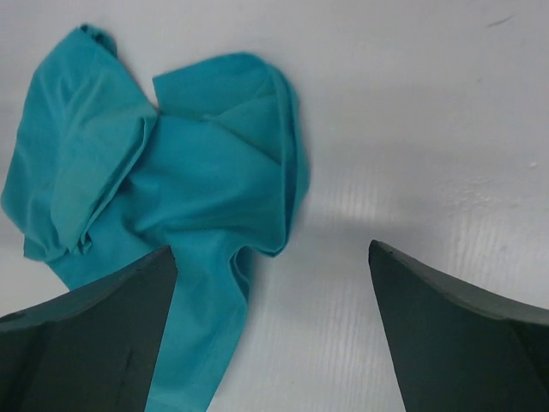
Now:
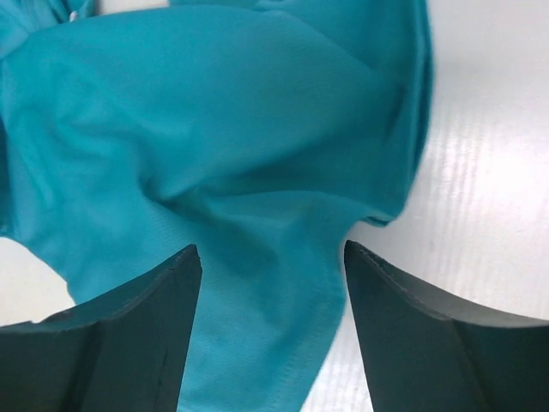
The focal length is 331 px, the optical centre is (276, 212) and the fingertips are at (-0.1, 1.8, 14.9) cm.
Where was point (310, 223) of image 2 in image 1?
[228, 253]
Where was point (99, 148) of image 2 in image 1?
[102, 196]
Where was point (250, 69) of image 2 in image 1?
[195, 152]
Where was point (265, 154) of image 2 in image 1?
[200, 205]
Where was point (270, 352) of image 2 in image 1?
[196, 344]
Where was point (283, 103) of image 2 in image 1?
[214, 174]
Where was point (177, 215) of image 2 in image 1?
[144, 243]
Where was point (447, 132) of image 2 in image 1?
[321, 197]
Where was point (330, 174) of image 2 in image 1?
[243, 220]
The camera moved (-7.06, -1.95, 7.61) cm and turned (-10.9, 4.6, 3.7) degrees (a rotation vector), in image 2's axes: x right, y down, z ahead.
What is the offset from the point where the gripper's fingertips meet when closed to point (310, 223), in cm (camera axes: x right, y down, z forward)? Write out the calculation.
Match in image 1: (228, 253)
Lens distortion: small
Without the rotation = (228, 253) rotated by (10.9, -4.6, -3.7) degrees = (202, 194)
Parallax in x = 202 - 310 = -108 px
Pixels from centre = 202 - 276 = -74 px
Depth = (focal length · move right - pixels from centre · move ahead) / parallax = (331 · (-7.06) - (-74) · 7.61) / (-108) = (-2336.86 - (-563.14)) / (-108) = -1773.72 / (-108) = 16.4 cm
Right of the camera = (x - centre x) · depth / focal length = (310 - 276) · 16.4 / 331 = 1.7 cm
Down from the camera = (y - centre y) · depth / focal length = (223 - 212) · 16.4 / 331 = 0.5 cm
From the fingertips = (right, down, depth) - fingertips = (1.7, 0.5, 16.4) - (-0.1, 1.8, 14.9) = (1.8, -1.3, 1.5) cm
Between the fingers? no
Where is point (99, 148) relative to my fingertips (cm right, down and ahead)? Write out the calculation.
Match in image 1: (102, 196)
Lens distortion: small
Without the rotation = (102, 196) rotated by (10.9, -4.6, -3.7) degrees = (59, 142)
Parallax in x = 59 - 99 = -40 px
Pixels from centre = 59 - 276 = -217 px
Depth = (focal length · move right - pixels from centre · move ahead) / parallax = (331 · (-7.06) - (-217) · 7.61) / (-40) = (-2336.86 - (-1651.37)) / (-40) = -685.49 / (-40) = 17.1 cm
Right of the camera ≈ -9.3 cm
Down from the camera ≈ -3.3 cm
From the fingertips = (right, down, depth) - fingertips = (-9.3, -3.3, 17.1) - (-0.1, 1.8, 14.9) = (-9.2, -5.1, 2.2) cm
Between the fingers? no
